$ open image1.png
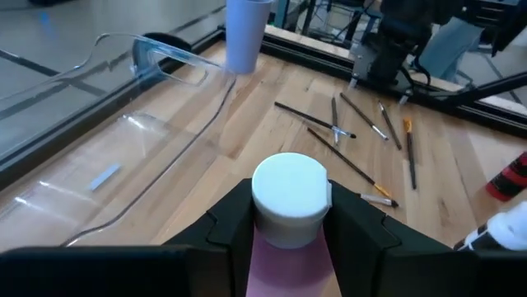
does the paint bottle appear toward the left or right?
Right.
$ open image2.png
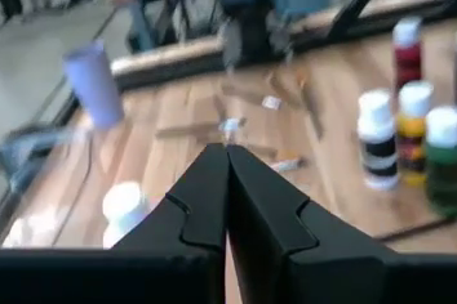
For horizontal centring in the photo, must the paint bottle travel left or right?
Left.
